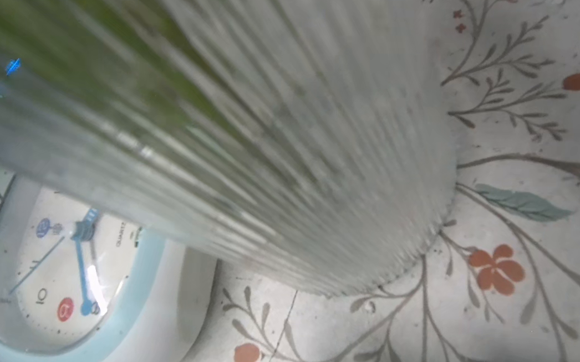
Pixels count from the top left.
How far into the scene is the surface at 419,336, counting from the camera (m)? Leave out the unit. 0.115
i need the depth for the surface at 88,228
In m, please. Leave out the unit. 0.152
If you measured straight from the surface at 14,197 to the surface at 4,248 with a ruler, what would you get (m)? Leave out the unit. 0.020
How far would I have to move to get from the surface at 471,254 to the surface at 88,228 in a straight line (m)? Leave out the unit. 0.139
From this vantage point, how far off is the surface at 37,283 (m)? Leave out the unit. 0.155
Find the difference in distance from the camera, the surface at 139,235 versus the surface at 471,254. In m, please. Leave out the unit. 0.020
